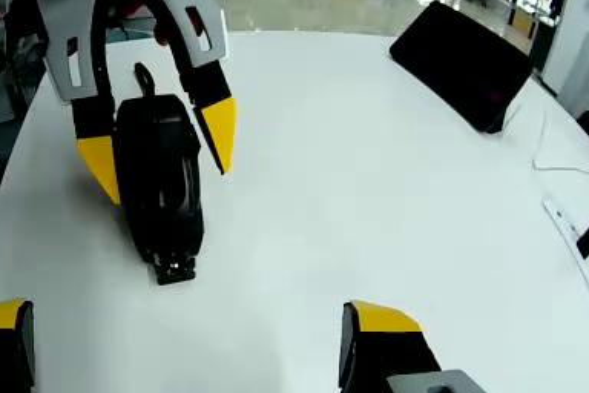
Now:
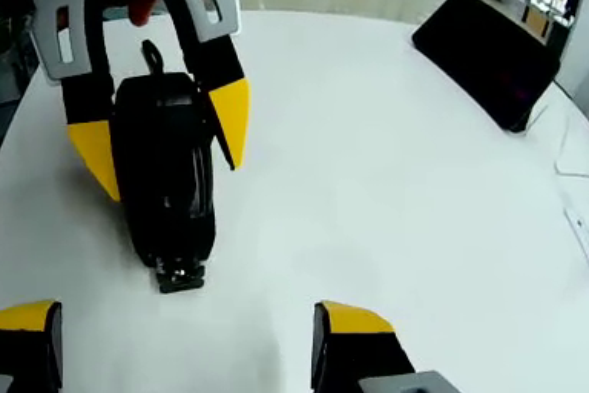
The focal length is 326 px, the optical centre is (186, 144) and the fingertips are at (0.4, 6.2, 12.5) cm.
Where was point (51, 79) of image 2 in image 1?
[62, 100]
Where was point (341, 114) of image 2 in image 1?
[321, 125]
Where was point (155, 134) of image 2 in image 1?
[150, 146]
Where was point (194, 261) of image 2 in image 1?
[186, 254]
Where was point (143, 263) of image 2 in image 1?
[142, 259]
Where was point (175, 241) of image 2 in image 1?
[169, 240]
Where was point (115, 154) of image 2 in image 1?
[117, 164]
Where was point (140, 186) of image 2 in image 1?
[137, 191]
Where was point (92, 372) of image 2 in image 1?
[95, 365]
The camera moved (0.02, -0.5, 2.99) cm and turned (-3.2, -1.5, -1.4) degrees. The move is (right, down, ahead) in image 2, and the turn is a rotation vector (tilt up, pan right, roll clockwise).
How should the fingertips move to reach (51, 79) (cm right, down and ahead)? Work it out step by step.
Same point in image 1: (62, 100)
Lens distortion: too large to triangulate
Depth ≈ 14.2 cm
Right of the camera ≈ -6.4 cm
Down from the camera ≈ -3.1 cm
From the fingertips = (right, down, depth) - fingertips = (-6.4, -3.1, 14.2) - (0.4, 6.2, 12.5) = (-6.8, -9.3, 1.7) cm
If I closed now, would that point be between the fingertips? no
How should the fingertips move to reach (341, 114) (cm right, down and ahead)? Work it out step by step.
Same point in image 1: (321, 125)
Lens distortion: too large to triangulate
Depth ≈ 27.7 cm
Right of the camera ≈ 14.3 cm
Down from the camera ≈ -2.8 cm
From the fingertips = (right, down, depth) - fingertips = (14.3, -2.8, 27.7) - (0.4, 6.2, 12.5) = (13.9, -9.0, 15.2) cm
If I closed now, would that point be between the fingertips? no
